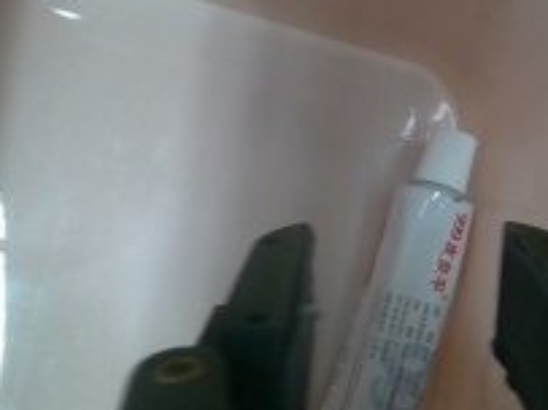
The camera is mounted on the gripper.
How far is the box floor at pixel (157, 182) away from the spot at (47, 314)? around 4.2 centimeters
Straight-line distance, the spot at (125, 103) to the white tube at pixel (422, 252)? around 8.5 centimeters
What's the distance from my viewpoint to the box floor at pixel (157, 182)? around 15.7 centimeters
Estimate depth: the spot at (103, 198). around 15.5 centimeters
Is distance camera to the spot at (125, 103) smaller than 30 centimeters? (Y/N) Y
